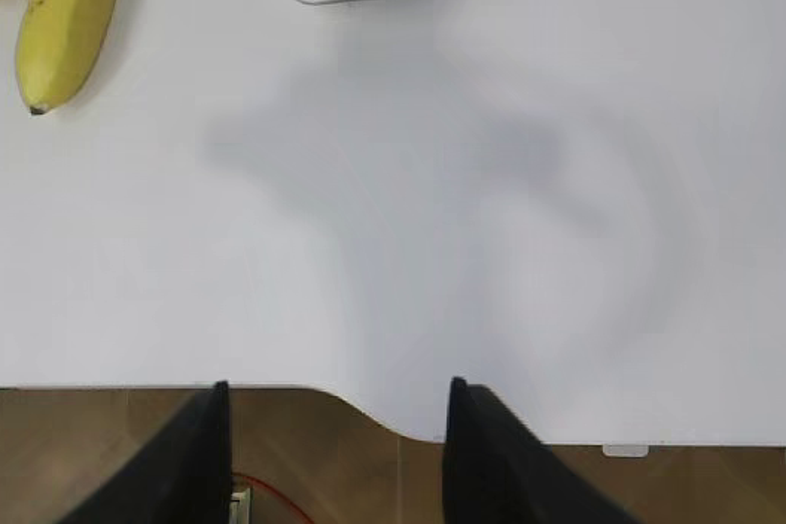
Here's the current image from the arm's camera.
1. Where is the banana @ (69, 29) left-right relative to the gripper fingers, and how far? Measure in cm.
12.2 centimetres to the left.
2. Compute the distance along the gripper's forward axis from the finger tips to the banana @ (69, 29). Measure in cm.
Something like 27.8 centimetres.
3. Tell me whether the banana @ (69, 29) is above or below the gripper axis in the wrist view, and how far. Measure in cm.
Jog 3.8 centimetres up.
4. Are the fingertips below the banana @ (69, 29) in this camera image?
Yes.
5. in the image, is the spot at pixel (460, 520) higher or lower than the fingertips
The spot at pixel (460, 520) is lower in the image.
